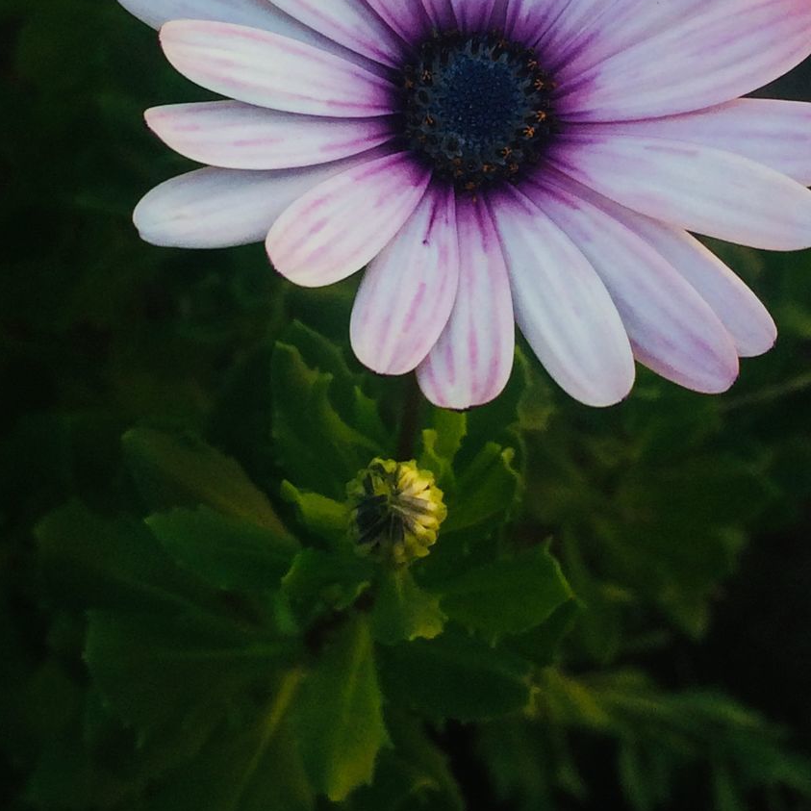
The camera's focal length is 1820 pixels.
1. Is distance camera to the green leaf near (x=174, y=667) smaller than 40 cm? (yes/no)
yes
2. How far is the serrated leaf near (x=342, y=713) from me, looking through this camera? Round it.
It's about 18 cm away.
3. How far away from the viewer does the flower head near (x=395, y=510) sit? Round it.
It's about 16 cm away.
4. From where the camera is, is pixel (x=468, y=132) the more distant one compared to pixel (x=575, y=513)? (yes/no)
no
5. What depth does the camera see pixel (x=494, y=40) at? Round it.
I'd say 18 cm.
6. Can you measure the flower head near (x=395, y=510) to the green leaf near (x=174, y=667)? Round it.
Straight line: 5 cm.
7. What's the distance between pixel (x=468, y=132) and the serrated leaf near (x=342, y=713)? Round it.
Roughly 6 cm.
